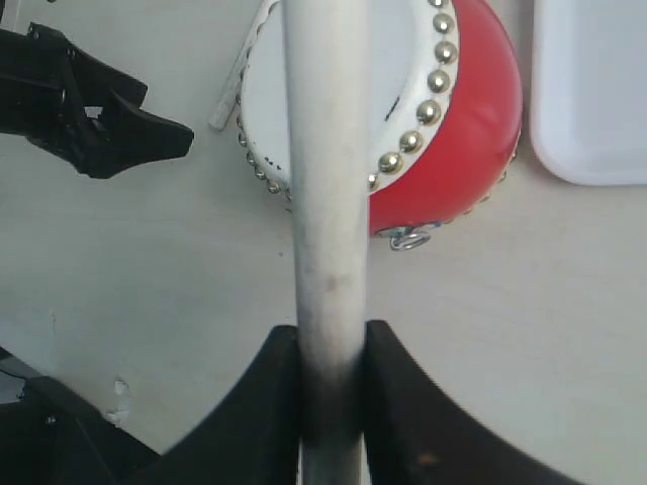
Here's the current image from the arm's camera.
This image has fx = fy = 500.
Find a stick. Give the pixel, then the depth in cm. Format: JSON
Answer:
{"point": [326, 202], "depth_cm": 8.4}
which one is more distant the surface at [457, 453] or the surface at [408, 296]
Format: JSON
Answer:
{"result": "surface at [408, 296]"}
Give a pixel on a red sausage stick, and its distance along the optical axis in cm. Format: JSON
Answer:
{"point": null, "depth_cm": null}
